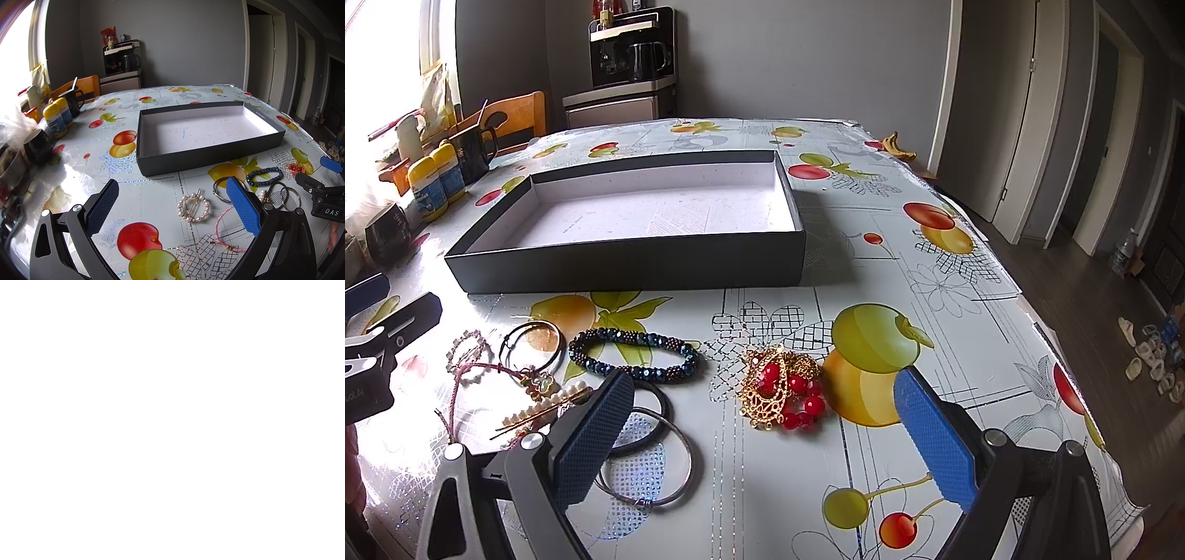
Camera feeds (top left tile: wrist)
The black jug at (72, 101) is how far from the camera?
Maybe 16.2 inches.

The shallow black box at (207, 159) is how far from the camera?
Maybe 7.8 inches.

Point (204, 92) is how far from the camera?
Maybe 21.7 inches.

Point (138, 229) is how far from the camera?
Maybe 5.1 inches.

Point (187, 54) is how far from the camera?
Maybe 47.8 inches.

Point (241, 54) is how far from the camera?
Maybe 48.4 inches.

